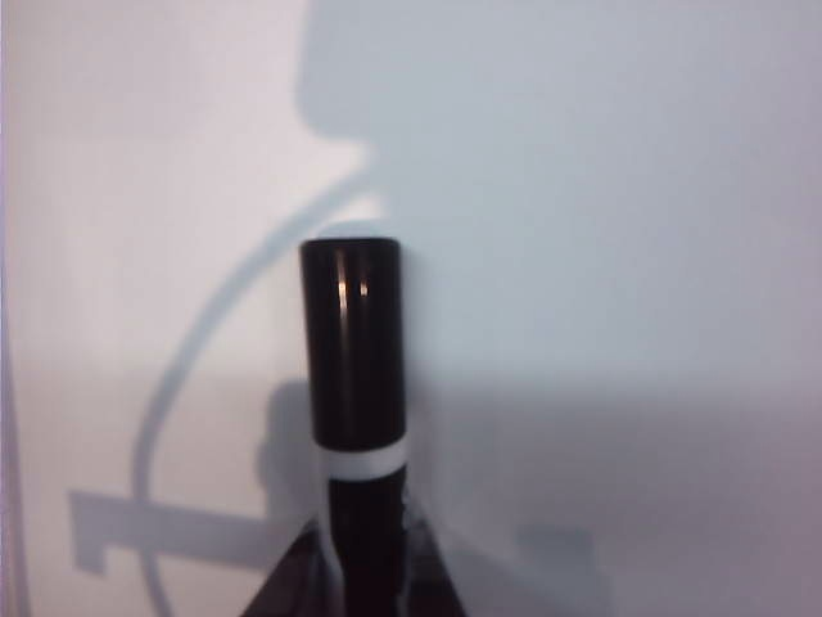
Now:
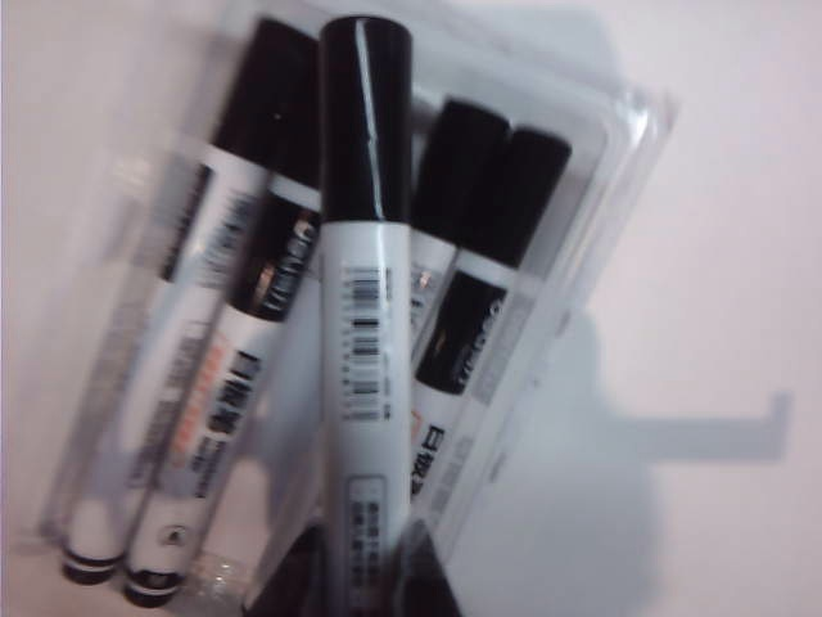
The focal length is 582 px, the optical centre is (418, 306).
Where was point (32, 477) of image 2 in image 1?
out of view
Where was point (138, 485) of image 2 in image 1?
out of view
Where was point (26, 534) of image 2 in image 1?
out of view
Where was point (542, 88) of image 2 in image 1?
out of view
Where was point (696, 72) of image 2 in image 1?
out of view
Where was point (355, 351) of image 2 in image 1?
moved
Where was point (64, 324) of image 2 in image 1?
out of view
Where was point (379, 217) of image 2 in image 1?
moved
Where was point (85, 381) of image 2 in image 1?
out of view
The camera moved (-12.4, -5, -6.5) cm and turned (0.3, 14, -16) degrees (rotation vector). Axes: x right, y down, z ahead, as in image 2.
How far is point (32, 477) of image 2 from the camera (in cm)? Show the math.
Same point in image 1: out of view, so can't triangulate
Depth ≈ 15.8 cm
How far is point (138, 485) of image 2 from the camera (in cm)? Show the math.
Same point in image 1: out of view, so can't triangulate
Depth ≈ 14.2 cm
